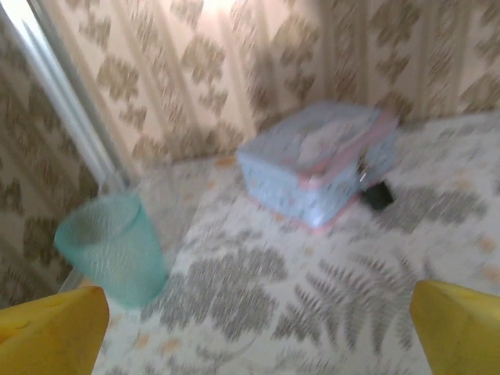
In the photo, the padlock at (x=379, y=194) is found to the right of the gripper.
The padlock at (x=379, y=194) lies ahead of the gripper tips, along the gripper axis, by 24 centimeters.
To line the gripper up with the cup at (x=113, y=250), it needs to move 12 centimeters left.
The box at (x=316, y=167) sits 23 centimeters from the gripper's fingertips.
